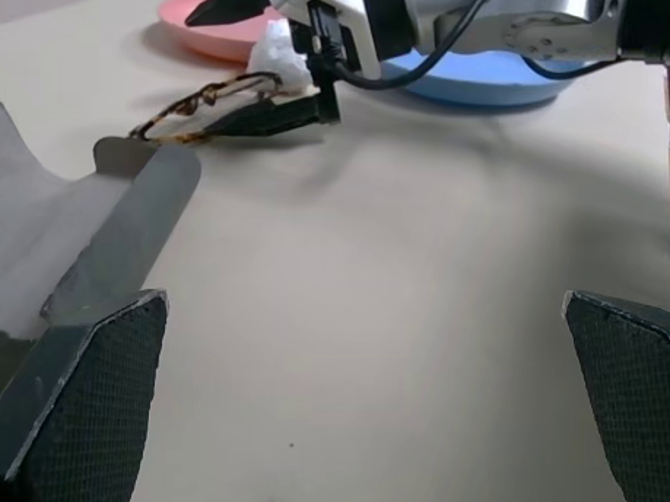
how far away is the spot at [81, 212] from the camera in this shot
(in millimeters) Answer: That's 294 mm.
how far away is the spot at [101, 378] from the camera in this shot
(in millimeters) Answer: That's 73 mm.
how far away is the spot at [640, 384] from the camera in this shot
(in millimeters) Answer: That's 81 mm.
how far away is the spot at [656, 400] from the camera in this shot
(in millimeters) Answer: That's 76 mm.
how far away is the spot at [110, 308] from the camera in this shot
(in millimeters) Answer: That's 84 mm.
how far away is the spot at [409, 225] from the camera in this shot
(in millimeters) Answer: That's 313 mm.
